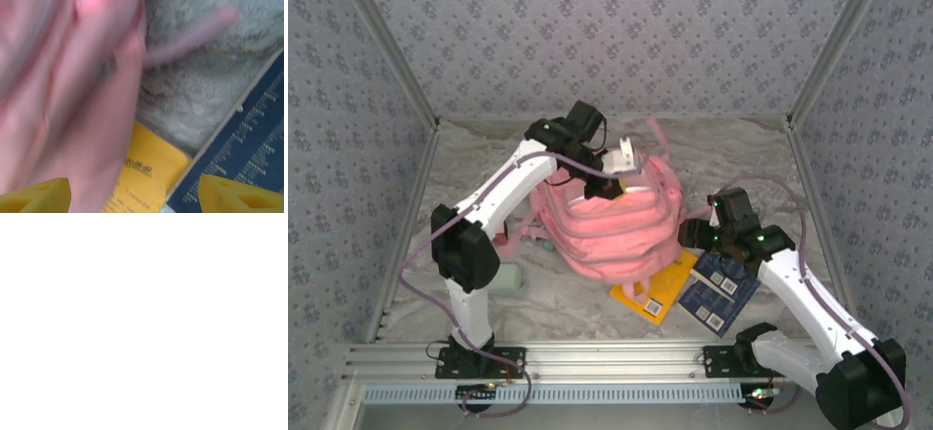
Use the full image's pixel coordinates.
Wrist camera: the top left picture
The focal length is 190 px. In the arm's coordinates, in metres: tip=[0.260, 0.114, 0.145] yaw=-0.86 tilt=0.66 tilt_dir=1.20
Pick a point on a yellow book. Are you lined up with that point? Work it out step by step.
Yellow book: pixel (145, 186)
Going straight down, the gripper lands at: (169, 159)
Gap right in the picture: about -0.028 m
Gap up in the picture: about -0.030 m
Picture right, in the arm's axes = (cos(yaw), sin(yaw)) = (cos(-0.86), sin(-0.86)) = (0.652, -0.758)
Picture up, in the arm's axes = (-sin(yaw), cos(yaw)) = (0.758, 0.652)
Move = gap right * picture right + gap up * picture up = -0.028 * (0.652, -0.758) + (-0.030) * (0.758, 0.652) = (-0.041, 0.002) m
Target = tip + move = (0.260, 0.114) + (-0.041, 0.002) = (0.219, 0.116) m
Length of the move = sqrt((-0.041)^2 + 0.002^2) = 0.041 m
Lined up (within 0.02 m)? 0.041 >= 0.02, so no
